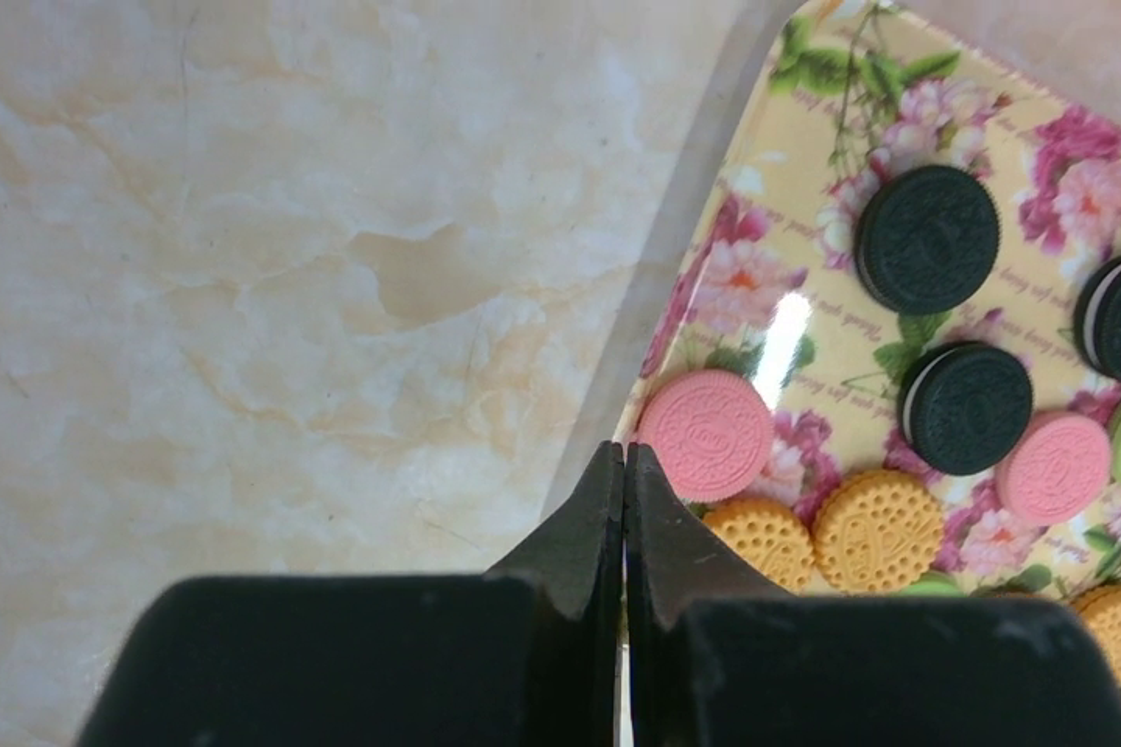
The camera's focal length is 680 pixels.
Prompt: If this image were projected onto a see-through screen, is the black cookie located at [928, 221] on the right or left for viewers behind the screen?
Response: left

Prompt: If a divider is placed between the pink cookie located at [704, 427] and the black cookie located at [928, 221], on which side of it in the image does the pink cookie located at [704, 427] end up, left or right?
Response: left

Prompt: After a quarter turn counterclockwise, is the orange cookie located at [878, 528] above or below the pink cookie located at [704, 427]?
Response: above

